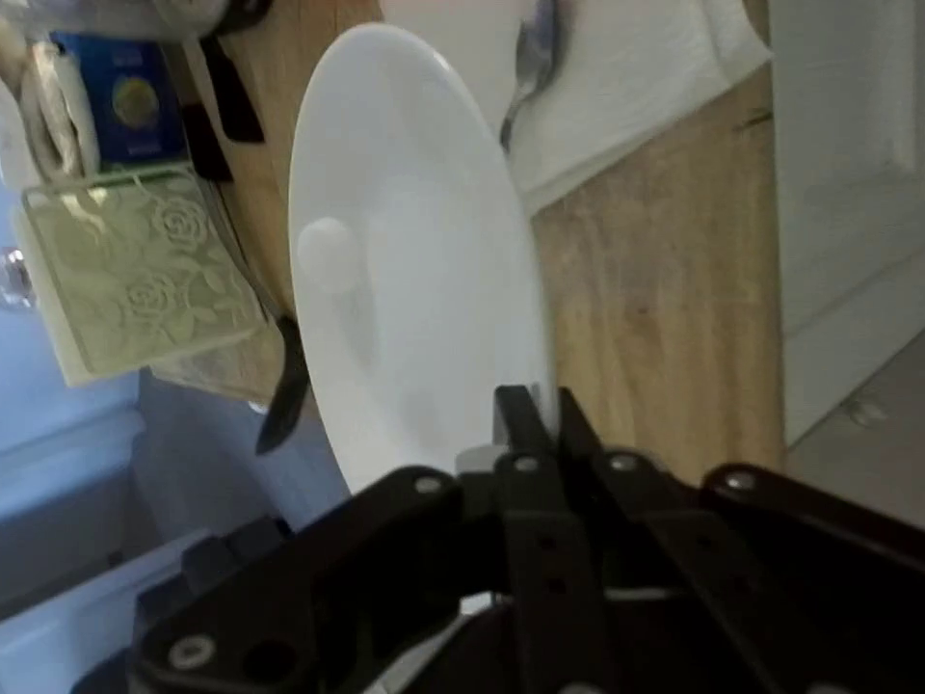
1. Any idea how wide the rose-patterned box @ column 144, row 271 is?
I'd put it at 166 mm.
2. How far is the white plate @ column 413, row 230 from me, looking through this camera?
Around 206 mm.
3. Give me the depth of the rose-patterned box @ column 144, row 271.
I'd say 588 mm.
